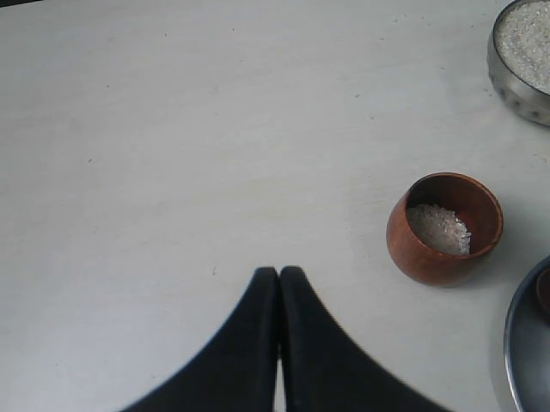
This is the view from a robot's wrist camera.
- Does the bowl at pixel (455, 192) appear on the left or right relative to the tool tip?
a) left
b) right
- b) right
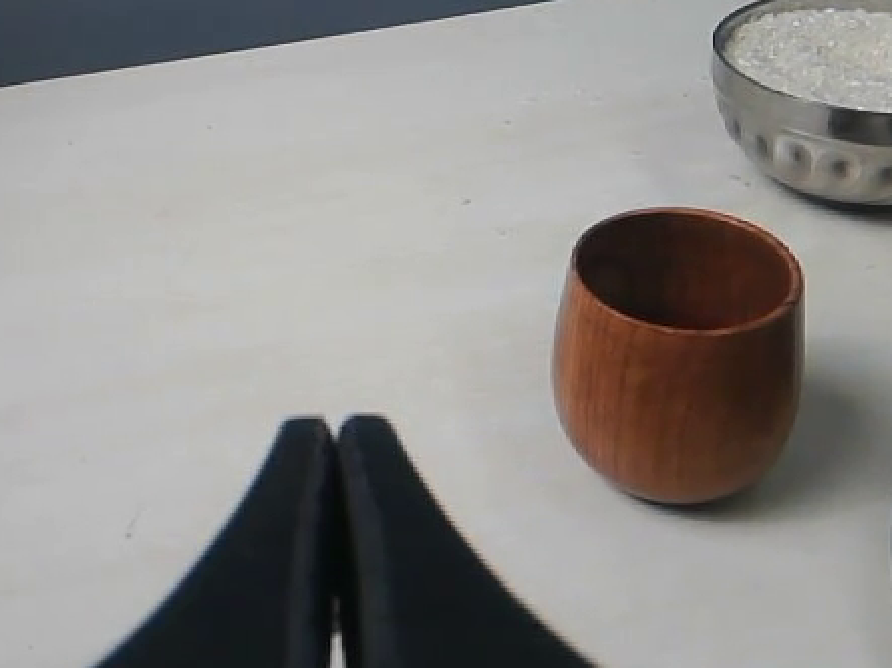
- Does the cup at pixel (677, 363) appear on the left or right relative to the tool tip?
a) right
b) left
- a) right
